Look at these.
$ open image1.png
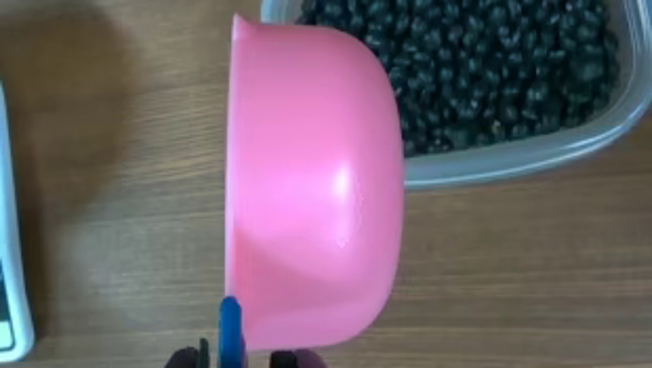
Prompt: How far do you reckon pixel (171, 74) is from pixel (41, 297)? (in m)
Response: 0.15m

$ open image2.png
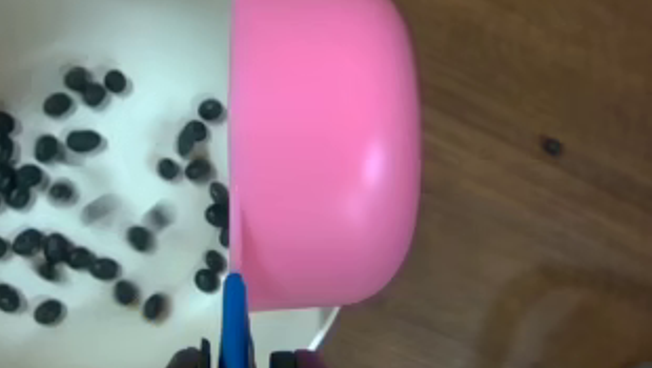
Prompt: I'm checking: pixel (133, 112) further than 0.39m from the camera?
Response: no

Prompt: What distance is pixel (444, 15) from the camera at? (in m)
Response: 0.35m

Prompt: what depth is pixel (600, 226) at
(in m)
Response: 0.37m

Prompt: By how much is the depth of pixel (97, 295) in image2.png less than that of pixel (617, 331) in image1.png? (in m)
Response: 0.09m

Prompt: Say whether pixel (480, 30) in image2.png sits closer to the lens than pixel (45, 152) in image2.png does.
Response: no

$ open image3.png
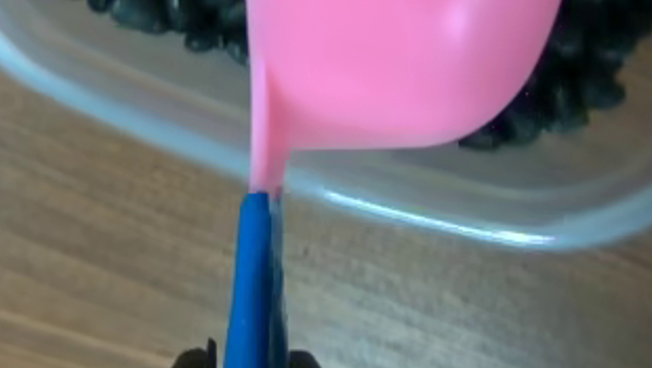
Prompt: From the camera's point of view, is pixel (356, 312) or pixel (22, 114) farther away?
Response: pixel (356, 312)

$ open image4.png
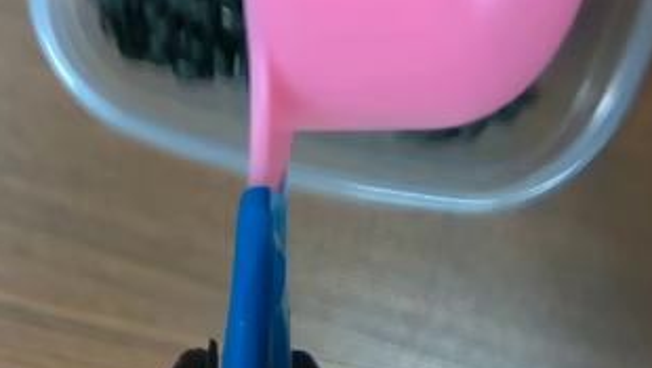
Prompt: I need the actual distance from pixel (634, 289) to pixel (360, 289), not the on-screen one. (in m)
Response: 0.11m

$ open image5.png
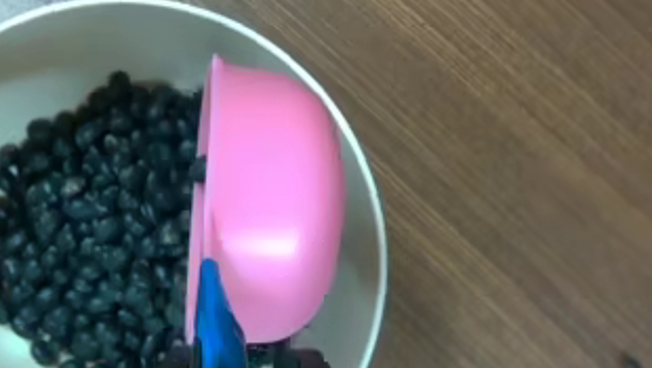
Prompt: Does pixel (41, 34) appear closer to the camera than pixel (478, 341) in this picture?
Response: yes

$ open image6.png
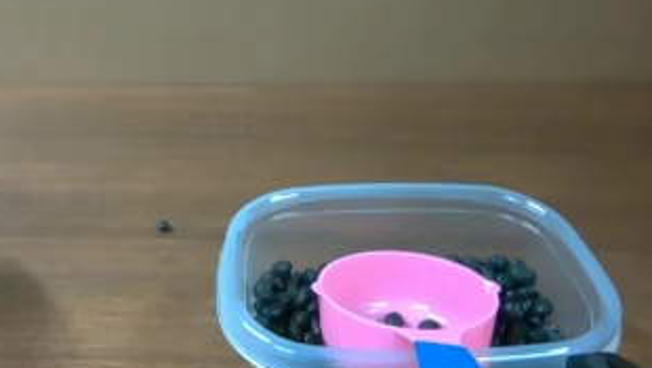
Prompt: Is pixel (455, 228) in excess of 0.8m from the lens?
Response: no

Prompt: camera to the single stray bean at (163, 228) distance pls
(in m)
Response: 0.43m

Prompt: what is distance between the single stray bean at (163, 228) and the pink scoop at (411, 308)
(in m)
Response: 0.18m

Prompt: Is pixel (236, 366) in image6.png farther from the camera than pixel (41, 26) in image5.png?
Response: yes

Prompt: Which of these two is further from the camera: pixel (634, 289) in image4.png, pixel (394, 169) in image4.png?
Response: pixel (634, 289) in image4.png

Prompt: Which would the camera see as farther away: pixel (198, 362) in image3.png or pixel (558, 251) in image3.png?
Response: pixel (558, 251) in image3.png

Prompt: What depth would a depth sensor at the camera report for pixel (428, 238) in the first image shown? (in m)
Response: 0.36m

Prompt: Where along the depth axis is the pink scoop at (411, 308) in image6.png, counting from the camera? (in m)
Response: 0.32m

